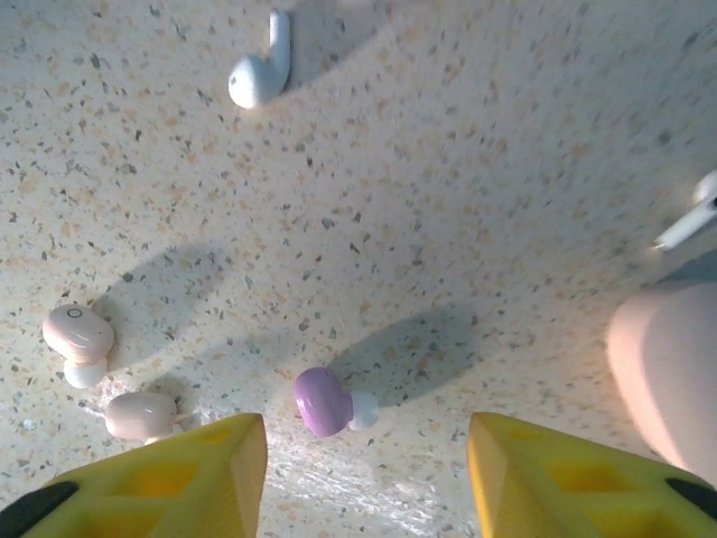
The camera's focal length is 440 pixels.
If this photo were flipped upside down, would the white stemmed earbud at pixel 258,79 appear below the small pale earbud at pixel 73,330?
yes
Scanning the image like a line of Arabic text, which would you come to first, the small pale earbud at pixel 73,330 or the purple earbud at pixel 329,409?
the purple earbud
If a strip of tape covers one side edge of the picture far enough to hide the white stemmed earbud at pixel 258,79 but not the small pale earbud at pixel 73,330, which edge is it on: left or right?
right
